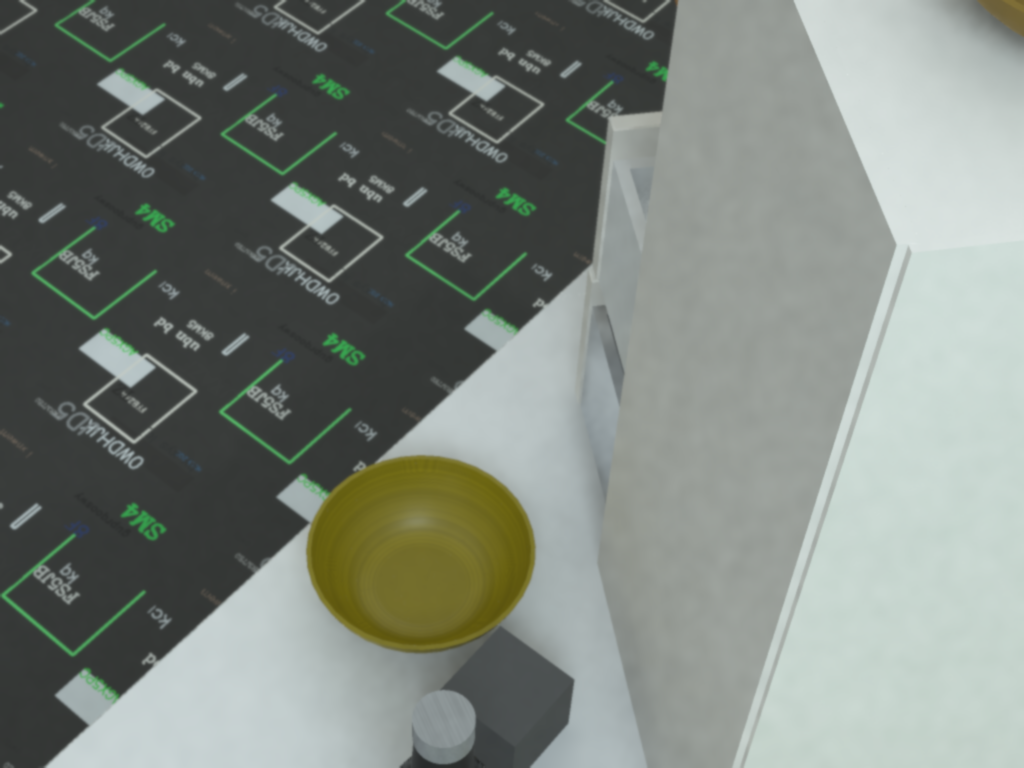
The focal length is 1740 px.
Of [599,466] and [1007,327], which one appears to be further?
[599,466]

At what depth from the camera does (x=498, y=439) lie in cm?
120.4

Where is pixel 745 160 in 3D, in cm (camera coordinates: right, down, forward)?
(9.4, -9.0, 70.0)

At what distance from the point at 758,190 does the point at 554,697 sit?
429 mm

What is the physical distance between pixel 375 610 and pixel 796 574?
46.1cm

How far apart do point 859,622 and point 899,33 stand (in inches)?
10.20

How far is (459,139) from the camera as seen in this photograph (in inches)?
88.45

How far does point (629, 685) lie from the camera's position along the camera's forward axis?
1.08m

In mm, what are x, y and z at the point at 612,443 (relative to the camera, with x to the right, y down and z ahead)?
(65, 38, 1117)

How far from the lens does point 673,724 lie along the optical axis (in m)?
0.97

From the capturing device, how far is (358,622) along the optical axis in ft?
3.58

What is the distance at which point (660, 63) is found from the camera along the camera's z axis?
2.35 metres

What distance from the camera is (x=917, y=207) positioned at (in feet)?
1.83

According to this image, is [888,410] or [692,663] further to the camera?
[692,663]

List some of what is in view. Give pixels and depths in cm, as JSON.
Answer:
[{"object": "block", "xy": [513, 700], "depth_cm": 101.8}]

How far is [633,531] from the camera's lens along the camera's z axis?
1014 mm

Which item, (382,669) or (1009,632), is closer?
(1009,632)

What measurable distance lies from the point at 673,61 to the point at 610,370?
334mm
